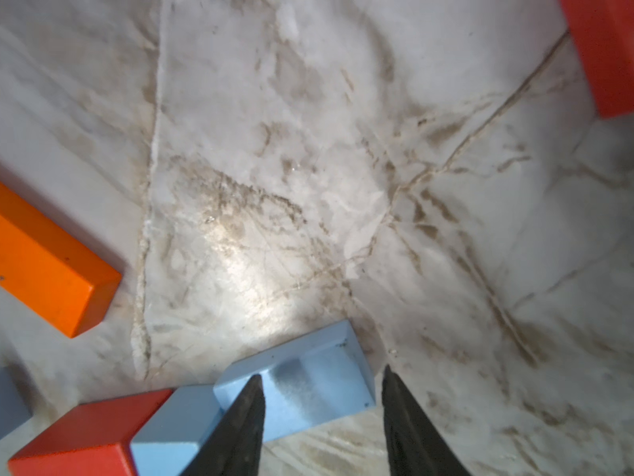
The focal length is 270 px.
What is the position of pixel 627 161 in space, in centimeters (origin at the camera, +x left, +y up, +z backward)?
(-10.3, 2.4, -8.5)

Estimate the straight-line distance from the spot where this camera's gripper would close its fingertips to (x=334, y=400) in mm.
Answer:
10

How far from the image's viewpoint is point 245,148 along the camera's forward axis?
10.5 centimetres

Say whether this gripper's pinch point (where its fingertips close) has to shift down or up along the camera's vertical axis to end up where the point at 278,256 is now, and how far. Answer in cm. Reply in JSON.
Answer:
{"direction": "up", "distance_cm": 4.3}

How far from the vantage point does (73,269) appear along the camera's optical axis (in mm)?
112

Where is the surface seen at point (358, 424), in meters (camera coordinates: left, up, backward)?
(-0.019, -0.077, -0.119)

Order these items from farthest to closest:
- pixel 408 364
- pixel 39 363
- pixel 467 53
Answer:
pixel 39 363 > pixel 408 364 > pixel 467 53

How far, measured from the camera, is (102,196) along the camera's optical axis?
120 mm

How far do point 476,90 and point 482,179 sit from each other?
0.028 meters

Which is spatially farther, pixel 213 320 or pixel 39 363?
pixel 39 363

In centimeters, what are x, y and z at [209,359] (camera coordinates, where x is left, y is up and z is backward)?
(5.0, -5.2, -12.5)

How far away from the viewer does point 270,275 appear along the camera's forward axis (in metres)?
0.113

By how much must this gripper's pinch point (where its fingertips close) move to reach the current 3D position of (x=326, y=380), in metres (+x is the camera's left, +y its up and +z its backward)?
(0.000, 0.000, -0.006)

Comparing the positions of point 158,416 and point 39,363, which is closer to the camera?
point 158,416

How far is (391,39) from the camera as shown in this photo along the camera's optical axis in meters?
0.090

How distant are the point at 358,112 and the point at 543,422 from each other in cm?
13.6

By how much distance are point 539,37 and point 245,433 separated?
0.143m

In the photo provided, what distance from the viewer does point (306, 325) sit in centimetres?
11.5

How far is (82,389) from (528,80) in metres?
0.233

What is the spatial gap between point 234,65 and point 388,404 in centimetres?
12.5

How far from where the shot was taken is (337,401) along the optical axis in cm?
10.2

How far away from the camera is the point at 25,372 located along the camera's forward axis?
14.6cm

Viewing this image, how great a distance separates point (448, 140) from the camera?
0.093 m

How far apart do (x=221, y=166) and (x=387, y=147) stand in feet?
0.214

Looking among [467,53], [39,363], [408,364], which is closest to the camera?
[467,53]

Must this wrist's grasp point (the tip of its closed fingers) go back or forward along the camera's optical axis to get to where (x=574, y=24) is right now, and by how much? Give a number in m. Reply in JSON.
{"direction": "back", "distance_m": 0.017}
